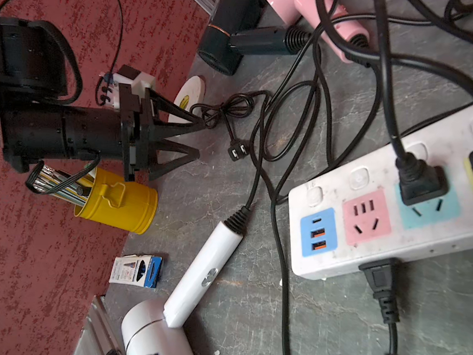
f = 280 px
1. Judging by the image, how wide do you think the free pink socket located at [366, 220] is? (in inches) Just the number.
1.3
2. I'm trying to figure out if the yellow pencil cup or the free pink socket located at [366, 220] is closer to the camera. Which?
free pink socket
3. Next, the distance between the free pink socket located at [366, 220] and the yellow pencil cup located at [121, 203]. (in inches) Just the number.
17.9
